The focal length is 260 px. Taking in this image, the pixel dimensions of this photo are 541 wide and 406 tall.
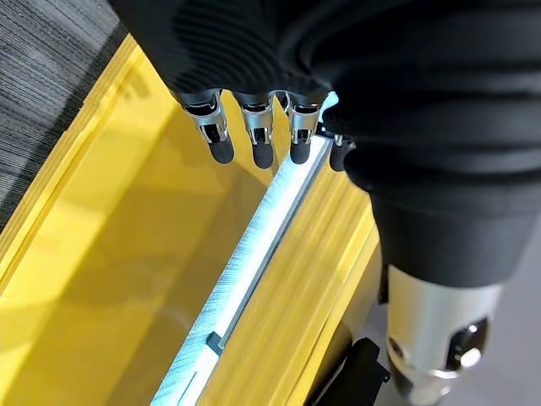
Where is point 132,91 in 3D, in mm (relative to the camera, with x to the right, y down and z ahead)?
(-174, -153, 321)

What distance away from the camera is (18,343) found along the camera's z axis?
1.017ft

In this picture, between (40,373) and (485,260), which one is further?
(40,373)

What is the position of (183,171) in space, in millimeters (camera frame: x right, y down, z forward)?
(-142, -72, 405)

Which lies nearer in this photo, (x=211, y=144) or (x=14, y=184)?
(x=211, y=144)

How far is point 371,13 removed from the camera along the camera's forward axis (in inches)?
1.76

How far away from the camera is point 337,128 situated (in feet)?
0.213

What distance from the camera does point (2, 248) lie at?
0.900 ft

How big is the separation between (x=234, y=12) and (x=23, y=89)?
1.807 ft

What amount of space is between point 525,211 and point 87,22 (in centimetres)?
63.9

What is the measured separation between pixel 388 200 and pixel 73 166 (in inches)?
13.96

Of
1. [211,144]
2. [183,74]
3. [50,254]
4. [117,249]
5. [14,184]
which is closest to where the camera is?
[183,74]

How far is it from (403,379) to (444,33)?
0.085 meters

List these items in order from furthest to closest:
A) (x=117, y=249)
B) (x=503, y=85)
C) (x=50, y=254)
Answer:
1. (x=117, y=249)
2. (x=50, y=254)
3. (x=503, y=85)

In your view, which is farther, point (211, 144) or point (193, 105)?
point (211, 144)

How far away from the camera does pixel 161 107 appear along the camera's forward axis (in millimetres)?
353

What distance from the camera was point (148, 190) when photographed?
373 millimetres

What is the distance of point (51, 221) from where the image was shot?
297 millimetres

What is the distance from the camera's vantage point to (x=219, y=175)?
46.4 cm

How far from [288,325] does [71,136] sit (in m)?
0.321

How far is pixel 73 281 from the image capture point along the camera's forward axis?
0.334m

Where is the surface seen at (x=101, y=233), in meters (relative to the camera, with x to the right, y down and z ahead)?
(-0.225, 0.019, 0.343)

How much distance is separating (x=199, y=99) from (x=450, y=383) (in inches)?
5.05
